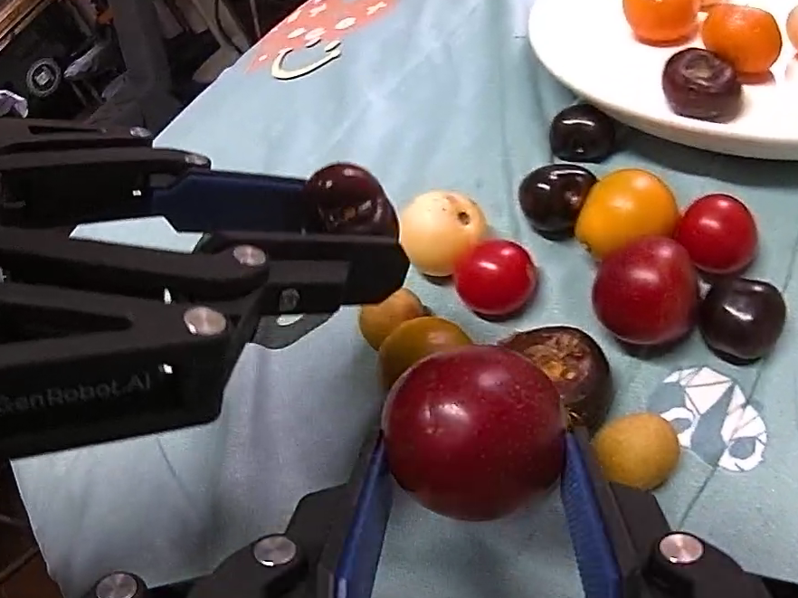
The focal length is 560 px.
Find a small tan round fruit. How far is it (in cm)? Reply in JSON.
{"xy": [635, 450], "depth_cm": 16.2}
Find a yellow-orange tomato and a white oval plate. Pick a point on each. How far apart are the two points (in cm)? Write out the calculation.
Yellow-orange tomato: at (631, 204), depth: about 20.3 cm
White oval plate: at (580, 37), depth: about 30.6 cm
Gap across the image: about 12.4 cm
Depth gap = 30.6 - 20.3 = 10.3 cm
Distance = sqrt(gap across the image^2 + depth gap^2) = sqrt(12.4^2 + 10.3^2) = 16.1 cm
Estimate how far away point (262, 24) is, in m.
1.58
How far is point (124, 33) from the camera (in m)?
1.69
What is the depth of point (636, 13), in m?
0.28
